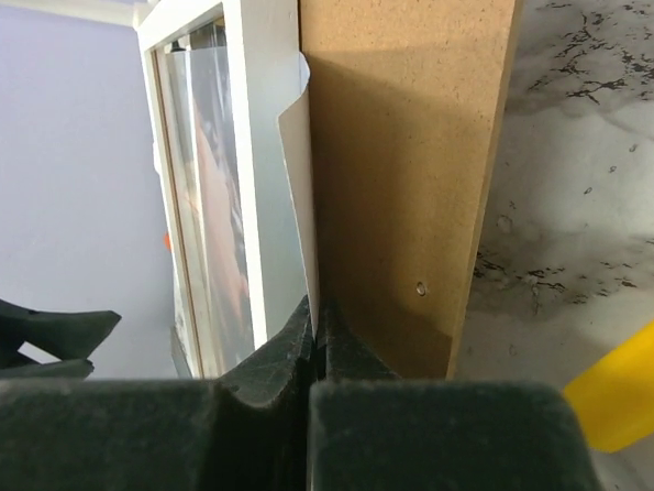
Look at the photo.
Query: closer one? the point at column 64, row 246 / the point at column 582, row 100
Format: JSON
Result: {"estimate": "point at column 582, row 100"}
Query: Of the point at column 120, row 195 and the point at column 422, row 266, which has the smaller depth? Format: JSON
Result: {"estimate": "point at column 422, row 266"}
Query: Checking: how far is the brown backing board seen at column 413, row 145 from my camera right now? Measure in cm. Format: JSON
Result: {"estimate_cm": 10.5}
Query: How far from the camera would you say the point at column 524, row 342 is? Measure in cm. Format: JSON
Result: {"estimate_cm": 12.8}
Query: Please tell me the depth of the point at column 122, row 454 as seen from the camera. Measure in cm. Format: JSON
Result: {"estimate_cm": 3.1}
